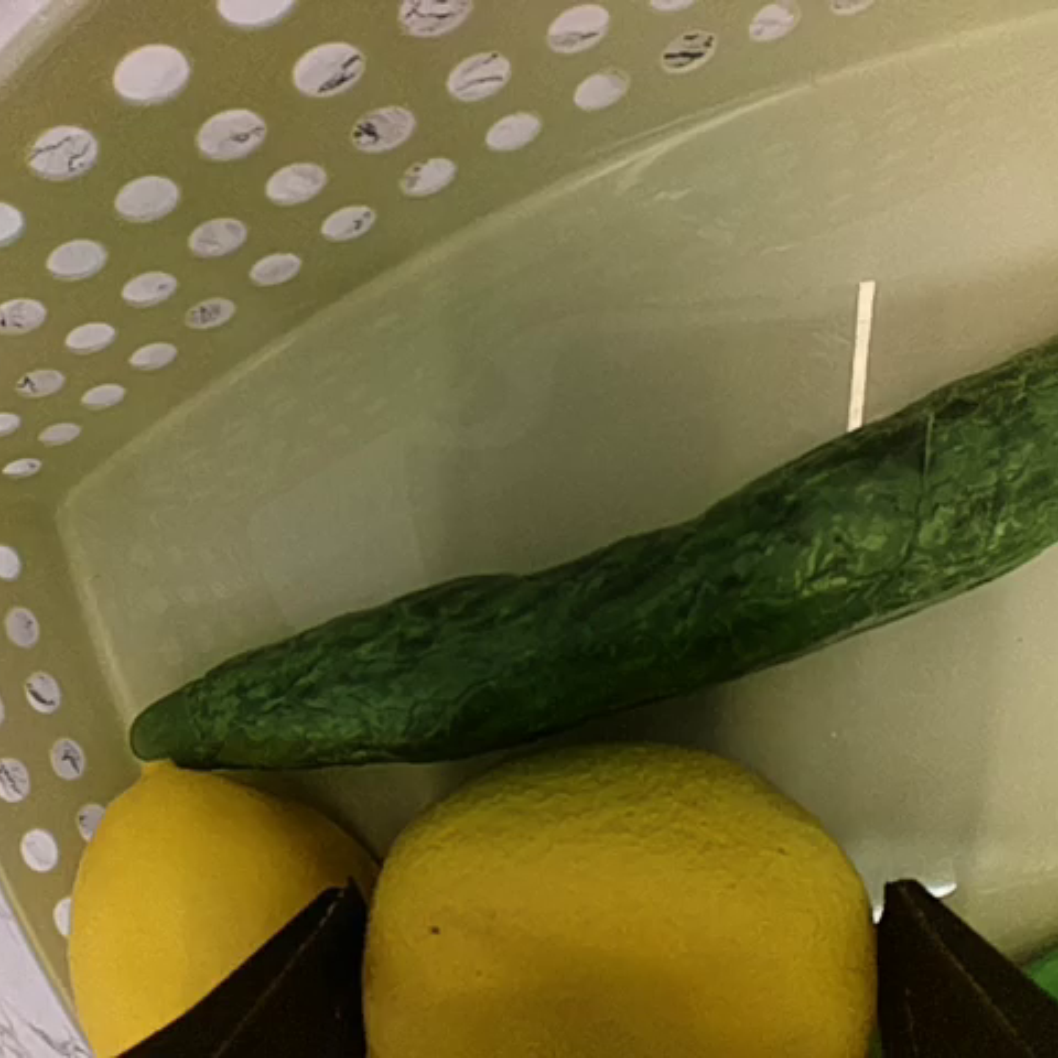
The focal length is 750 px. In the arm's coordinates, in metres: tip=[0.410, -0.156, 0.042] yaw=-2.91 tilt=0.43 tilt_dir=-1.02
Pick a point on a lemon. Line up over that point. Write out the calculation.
Lemon: at (607, 902)
Spot straight below the gripper: (620, 930)
Offset right in the picture ~ 0.003 m
Offset up in the picture ~ 0.016 m
Picture right, in the arm's axes = (cos(yaw), sin(yaw)) = (cos(-2.91), sin(-2.91)) = (-0.973, -0.230)
Picture up, in the arm's axes = (-sin(yaw), cos(yaw)) = (0.230, -0.973)
Move = offset right * picture right + offset up * picture up = 0.003 * (-0.973, -0.230) + 0.016 * (0.230, -0.973) = (0.001, -0.016) m
Target = tip + move = (0.410, -0.156) + (0.001, -0.016) = (0.411, -0.172) m
Distance to move = sqrt(0.001**2 + (-0.016)**2) = 0.016 m
Lined up before the move (within 0.02 m)? 0.016 < 0.02, so yes
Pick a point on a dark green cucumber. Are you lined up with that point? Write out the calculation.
Dark green cucumber: at (924, 505)
Spot straight below the gripper: (620, 930)
Offset right in the picture ~ 0.040 m
Offset up in the picture ~ 0.057 m
Picture right, in the arm's axes = (cos(yaw), sin(yaw)) = (cos(-2.91), sin(-2.91)) = (-0.973, -0.230)
Picture up, in the arm's axes = (-sin(yaw), cos(yaw)) = (0.230, -0.973)
Move = offset right * picture right + offset up * picture up = 0.040 * (-0.973, -0.230) + 0.057 * (0.230, -0.973) = (-0.026, -0.065) m
Target = tip + move = (0.410, -0.156) + (-0.026, -0.065) = (0.384, -0.221) m
Distance to move = sqrt((-0.026)**2 + (-0.065)**2) = 0.070 m
Lined up (within 0.02 m)? 0.070 >= 0.02, so no
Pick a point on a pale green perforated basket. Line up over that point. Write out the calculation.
Pale green perforated basket: at (351, 303)
Spot straight below the gripper: (620, 930)
Offset right in the picture ~ -0.052 m
Offset up in the picture ~ 0.099 m
Picture right, in the arm's axes = (cos(yaw), sin(yaw)) = (cos(-2.91), sin(-2.91)) = (-0.973, -0.230)
Picture up, in the arm's axes = (-sin(yaw), cos(yaw)) = (0.230, -0.973)
Move = offset right * picture right + offset up * picture up = -0.052 * (-0.973, -0.230) + 0.099 * (0.230, -0.973) = (0.073, -0.084) m
Target = tip + move = (0.410, -0.156) + (0.073, -0.084) = (0.483, -0.240) m
Distance to move = sqrt(0.073**2 + (-0.084)**2) = 0.111 m
Lined up before the move (within 0.02 m)? 0.111 >= 0.02, so no
